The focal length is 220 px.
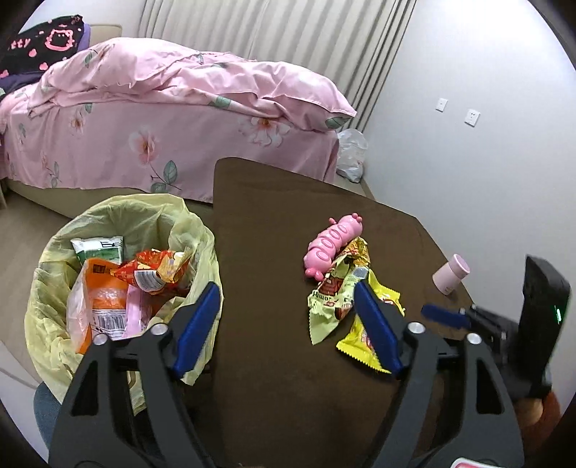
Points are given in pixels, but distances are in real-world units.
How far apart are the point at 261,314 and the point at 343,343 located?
0.264 feet

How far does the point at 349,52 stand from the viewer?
1561 millimetres

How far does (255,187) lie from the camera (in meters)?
0.34

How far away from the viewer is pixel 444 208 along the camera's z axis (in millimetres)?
915

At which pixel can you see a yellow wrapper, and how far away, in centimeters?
[360, 342], 17.6 centimeters

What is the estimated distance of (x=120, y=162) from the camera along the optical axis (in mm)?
482

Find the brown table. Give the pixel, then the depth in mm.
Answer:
(274, 230), 277 mm

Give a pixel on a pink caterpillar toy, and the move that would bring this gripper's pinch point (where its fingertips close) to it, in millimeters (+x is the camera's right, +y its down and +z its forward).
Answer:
[333,245], offset (57, -17, 129)

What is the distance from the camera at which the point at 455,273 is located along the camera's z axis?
30.8 centimetres

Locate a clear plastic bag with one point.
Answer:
(351,151)

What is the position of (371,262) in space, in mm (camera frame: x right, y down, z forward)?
(127, 48, 309)

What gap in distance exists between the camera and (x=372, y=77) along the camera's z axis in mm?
1695

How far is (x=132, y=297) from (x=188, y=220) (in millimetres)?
113

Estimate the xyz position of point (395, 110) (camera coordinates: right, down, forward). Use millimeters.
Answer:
(921, -1003, 1492)

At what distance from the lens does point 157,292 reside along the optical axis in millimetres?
176

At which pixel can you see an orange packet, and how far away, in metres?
(101, 302), 0.174 metres

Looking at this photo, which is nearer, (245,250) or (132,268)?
(132,268)

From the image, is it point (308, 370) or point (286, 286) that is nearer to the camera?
point (308, 370)

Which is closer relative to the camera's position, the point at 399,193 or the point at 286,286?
the point at 286,286

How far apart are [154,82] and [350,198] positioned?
515mm

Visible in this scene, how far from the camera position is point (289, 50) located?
159.5 cm

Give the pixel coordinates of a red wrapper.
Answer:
(155, 274)

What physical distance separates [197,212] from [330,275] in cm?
48.2
